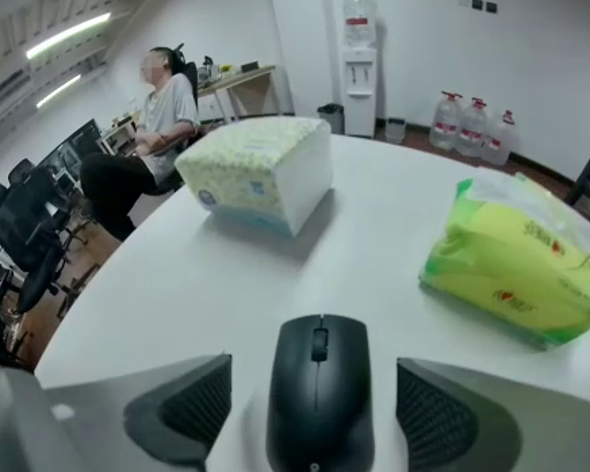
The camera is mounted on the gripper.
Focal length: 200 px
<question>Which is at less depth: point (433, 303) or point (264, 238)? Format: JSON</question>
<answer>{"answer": "point (433, 303)"}</answer>
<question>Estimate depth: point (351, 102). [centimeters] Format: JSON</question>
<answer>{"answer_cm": 178.9}</answer>
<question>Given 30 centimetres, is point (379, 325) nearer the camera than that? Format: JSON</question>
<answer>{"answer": true}</answer>
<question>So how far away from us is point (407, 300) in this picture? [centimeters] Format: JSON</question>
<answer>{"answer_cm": 14.6}</answer>
